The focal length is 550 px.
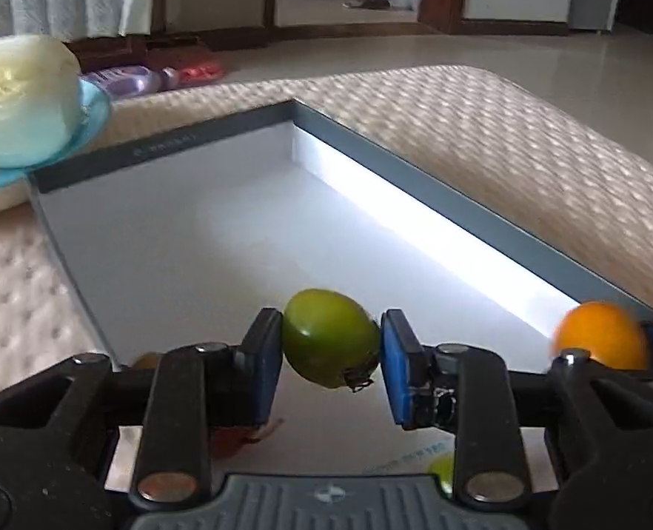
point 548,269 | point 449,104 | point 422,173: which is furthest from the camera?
point 449,104

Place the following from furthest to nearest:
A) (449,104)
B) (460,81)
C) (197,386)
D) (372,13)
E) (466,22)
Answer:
(372,13)
(466,22)
(460,81)
(449,104)
(197,386)

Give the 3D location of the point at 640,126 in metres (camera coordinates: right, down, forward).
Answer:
(1.238, -0.509, 1.879)

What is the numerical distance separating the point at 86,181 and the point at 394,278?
0.171m

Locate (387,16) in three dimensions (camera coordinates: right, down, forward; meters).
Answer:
(0.322, -1.293, 2.681)

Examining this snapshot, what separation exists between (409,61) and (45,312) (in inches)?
85.97

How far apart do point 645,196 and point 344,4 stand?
2.895 metres

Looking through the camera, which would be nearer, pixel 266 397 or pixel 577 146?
pixel 266 397

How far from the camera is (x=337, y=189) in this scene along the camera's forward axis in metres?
0.334

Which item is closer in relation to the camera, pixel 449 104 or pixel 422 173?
pixel 422 173

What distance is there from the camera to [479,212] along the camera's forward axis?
255 mm

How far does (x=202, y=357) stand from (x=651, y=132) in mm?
2239

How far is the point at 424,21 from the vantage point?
2636 mm

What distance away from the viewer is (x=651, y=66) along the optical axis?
8.658ft

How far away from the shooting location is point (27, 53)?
0.289 m

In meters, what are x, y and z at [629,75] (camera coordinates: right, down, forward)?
(1.569, -0.930, 2.420)

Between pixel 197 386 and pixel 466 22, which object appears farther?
pixel 466 22

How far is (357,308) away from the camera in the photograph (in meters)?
0.150

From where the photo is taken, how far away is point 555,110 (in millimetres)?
481

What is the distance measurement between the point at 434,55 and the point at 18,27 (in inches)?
67.32

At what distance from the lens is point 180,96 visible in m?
0.451

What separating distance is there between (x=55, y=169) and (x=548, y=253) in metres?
0.247

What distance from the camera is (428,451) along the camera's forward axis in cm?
19.6
